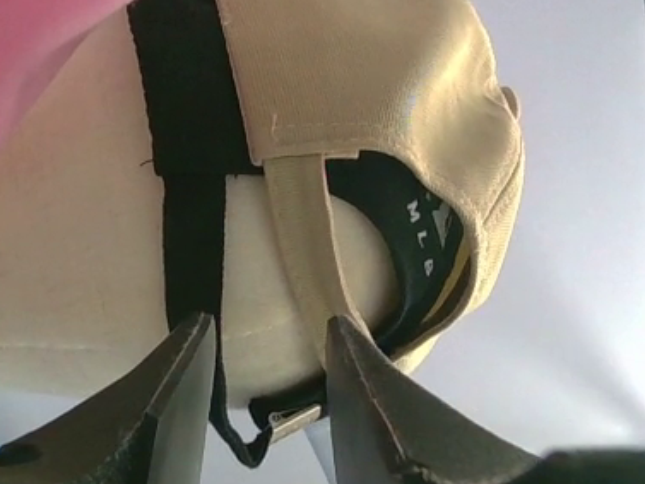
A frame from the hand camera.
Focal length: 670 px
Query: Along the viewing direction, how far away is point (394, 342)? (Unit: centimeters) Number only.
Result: 21.4
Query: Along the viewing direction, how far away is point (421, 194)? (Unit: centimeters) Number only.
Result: 19.6
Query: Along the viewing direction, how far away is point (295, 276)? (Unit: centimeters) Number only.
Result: 18.7
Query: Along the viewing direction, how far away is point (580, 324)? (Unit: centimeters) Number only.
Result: 95.0
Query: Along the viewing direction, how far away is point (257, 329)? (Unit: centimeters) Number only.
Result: 18.9
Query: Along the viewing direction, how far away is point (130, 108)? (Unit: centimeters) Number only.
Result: 18.4
